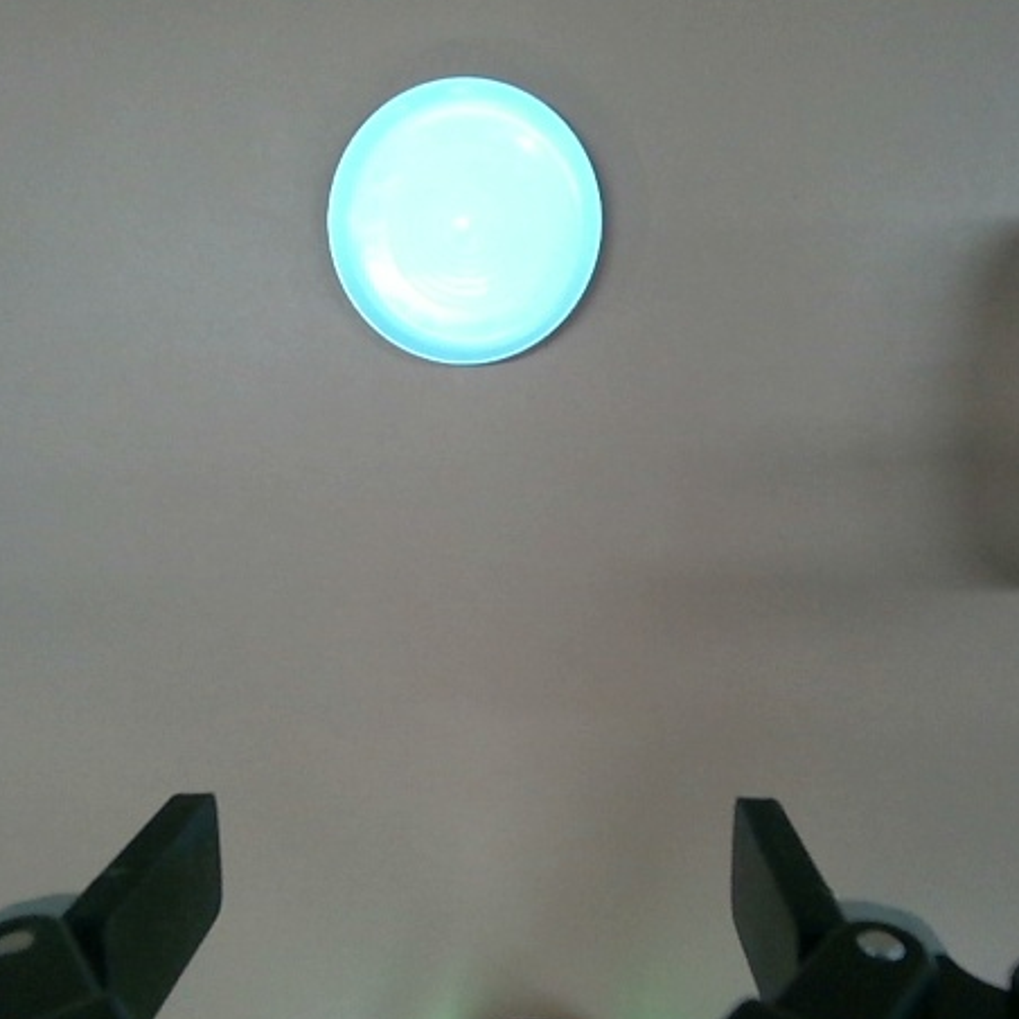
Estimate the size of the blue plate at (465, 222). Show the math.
True size: about 18.8 cm
Opposite edges: (465, 77), (465, 366)
Size in the image = 366 - 77 = 289 px
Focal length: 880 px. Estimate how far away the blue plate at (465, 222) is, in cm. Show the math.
Distance from the camera = focal length * true size / size in the image = 880 * 18.8 / 289 = 57.2 cm
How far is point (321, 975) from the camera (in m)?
0.723
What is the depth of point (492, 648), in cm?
65.9
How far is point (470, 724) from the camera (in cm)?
67.2
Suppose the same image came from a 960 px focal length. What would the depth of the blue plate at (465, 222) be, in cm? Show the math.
Distance from the camera = focal length * true size / size in the image = 960 * 18.8 / 289 = 62.4 cm
